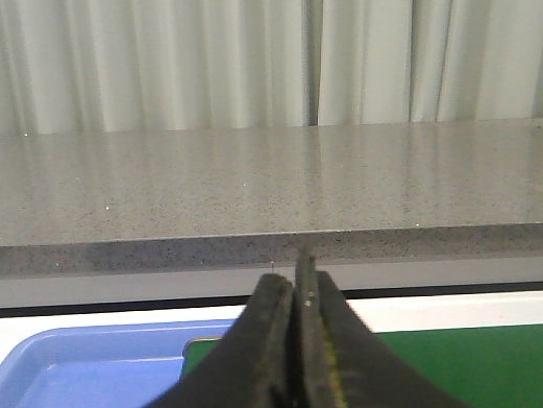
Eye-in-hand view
The range from the camera to the blue tray near column 75, row 383 is 49.7 cm.
Between point column 217, row 116 and point column 483, row 310, the object deeper in the scene is point column 217, row 116.
The photo places point column 187, row 6 at a depth of 107.9 cm.
The distance between the lens and point column 493, row 23 is 114.6 cm.
